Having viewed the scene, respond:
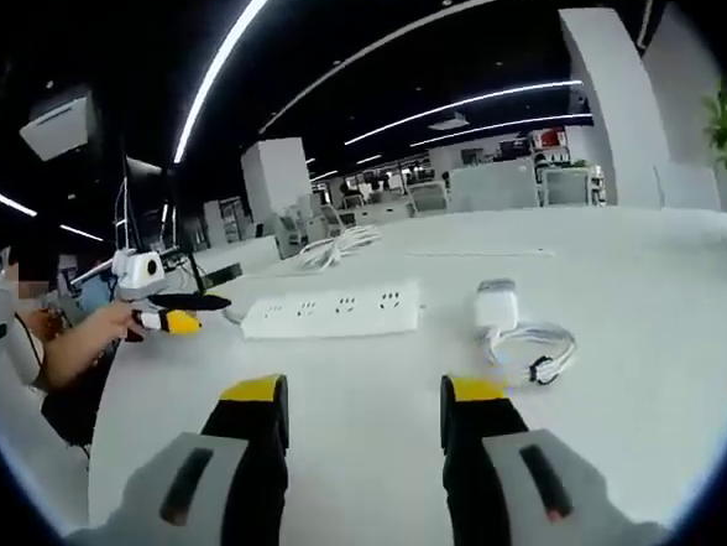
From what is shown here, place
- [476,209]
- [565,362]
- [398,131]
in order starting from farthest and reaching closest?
[398,131]
[476,209]
[565,362]

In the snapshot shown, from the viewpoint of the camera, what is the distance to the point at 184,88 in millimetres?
1931

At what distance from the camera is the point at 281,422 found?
0.08 m

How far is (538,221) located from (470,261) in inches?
13.79

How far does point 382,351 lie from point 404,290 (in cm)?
6.8

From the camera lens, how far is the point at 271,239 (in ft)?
7.43

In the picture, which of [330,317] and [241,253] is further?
[241,253]

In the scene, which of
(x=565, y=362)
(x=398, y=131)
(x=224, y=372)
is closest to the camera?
(x=565, y=362)

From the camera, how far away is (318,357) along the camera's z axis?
228mm

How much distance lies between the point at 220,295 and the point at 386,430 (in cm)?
54.7

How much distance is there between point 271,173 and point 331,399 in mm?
4515

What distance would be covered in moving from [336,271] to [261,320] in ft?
0.83

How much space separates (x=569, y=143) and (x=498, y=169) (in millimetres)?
4045

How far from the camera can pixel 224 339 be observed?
301 millimetres

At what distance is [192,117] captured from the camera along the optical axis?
8.015ft

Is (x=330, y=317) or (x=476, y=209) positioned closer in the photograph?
(x=330, y=317)

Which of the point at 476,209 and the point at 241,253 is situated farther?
the point at 241,253

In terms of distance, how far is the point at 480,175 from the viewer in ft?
3.71

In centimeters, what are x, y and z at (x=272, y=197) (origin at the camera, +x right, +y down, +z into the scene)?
(-151.3, -125.1, 404.8)

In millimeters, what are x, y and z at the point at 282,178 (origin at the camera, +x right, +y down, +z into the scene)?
(-1379, -1595, 4105)

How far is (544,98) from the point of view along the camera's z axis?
301.3cm

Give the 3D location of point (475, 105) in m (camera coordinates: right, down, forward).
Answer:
(2.074, -3.079, 3.798)

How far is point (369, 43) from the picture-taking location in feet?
7.03
